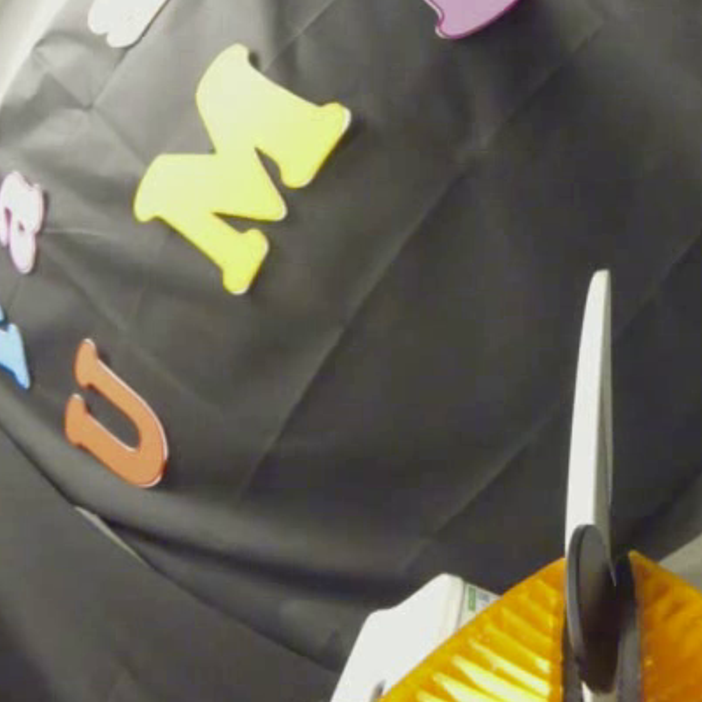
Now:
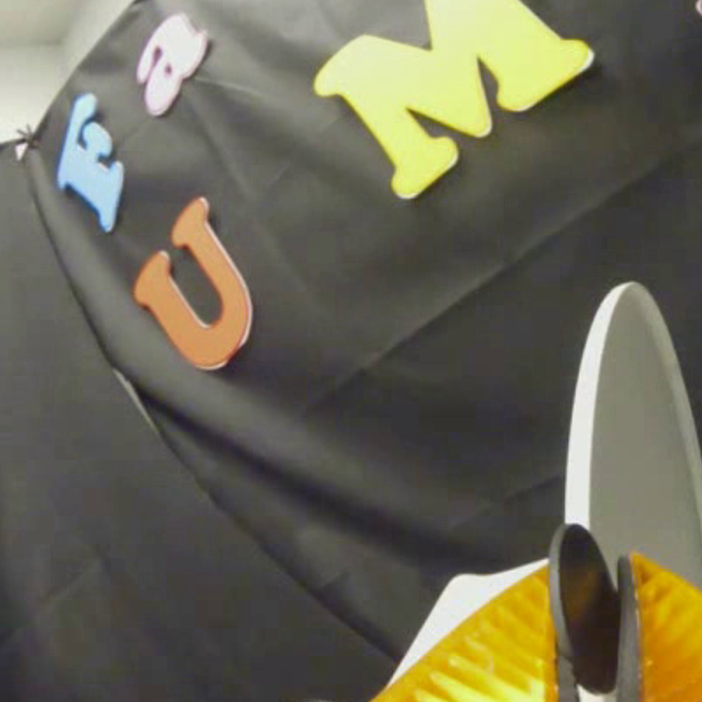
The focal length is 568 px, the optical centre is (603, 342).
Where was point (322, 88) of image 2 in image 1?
[142, 214]
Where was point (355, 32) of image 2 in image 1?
[153, 153]
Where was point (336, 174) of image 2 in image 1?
[180, 287]
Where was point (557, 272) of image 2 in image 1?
[390, 320]
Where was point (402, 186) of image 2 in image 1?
[233, 284]
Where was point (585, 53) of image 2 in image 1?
[342, 113]
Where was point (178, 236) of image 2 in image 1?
[81, 377]
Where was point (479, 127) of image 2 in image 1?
[276, 211]
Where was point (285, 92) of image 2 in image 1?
[116, 224]
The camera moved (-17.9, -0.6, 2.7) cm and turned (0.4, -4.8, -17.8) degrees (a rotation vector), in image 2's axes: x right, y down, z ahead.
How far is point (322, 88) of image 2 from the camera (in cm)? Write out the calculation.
Same point in image 1: (142, 214)
Lens distortion: too large to triangulate
Depth ≈ 81.7 cm
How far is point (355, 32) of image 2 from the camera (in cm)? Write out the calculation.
Same point in image 1: (153, 153)
Lens distortion: too large to triangulate
Depth ≈ 78.3 cm
